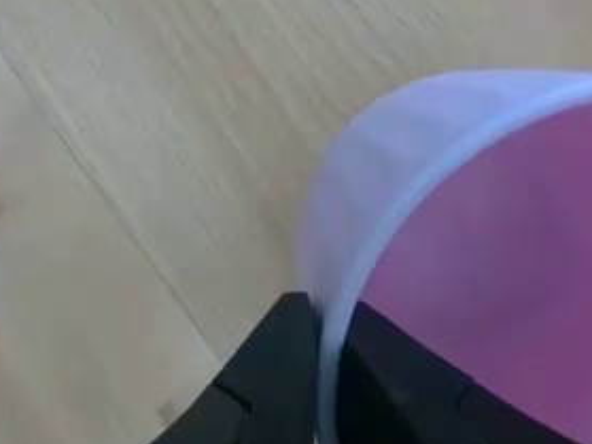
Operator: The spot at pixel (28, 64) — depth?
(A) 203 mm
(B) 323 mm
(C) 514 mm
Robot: A
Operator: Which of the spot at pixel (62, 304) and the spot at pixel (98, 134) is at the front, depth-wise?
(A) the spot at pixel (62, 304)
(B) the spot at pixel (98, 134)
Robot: B
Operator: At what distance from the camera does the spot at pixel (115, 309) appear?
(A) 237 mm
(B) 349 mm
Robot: B
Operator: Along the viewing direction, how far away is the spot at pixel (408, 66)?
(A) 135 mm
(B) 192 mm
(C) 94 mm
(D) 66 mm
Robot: B
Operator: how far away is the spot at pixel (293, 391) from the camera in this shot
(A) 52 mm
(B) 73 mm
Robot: B
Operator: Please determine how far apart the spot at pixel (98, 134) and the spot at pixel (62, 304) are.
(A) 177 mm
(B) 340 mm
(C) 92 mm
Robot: A
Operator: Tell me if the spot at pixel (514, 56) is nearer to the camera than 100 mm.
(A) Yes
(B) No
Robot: B
